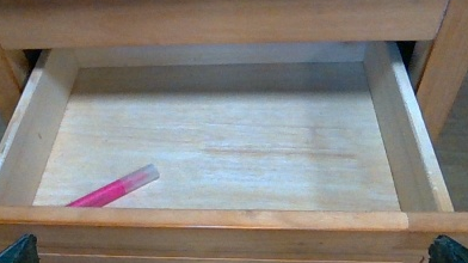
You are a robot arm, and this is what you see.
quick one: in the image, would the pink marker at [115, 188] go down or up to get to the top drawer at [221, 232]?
down
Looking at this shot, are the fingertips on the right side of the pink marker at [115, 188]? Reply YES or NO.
YES.
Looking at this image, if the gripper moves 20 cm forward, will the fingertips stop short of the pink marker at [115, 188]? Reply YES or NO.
YES.
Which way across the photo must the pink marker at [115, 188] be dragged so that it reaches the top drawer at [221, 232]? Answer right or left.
right
